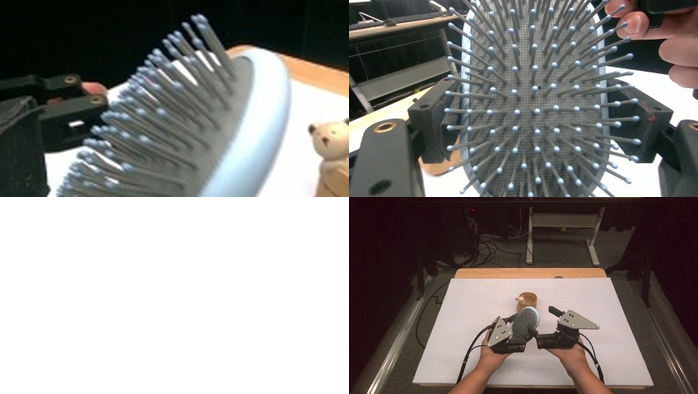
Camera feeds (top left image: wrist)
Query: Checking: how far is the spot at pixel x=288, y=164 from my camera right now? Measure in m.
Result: Approximately 0.38 metres.
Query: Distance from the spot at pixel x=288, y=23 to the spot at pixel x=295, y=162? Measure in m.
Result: Approximately 1.14 metres.
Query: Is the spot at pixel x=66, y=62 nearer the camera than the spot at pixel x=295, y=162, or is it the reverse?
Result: The spot at pixel x=295, y=162.
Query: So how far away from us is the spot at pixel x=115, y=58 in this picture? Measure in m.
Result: Approximately 1.35 metres.
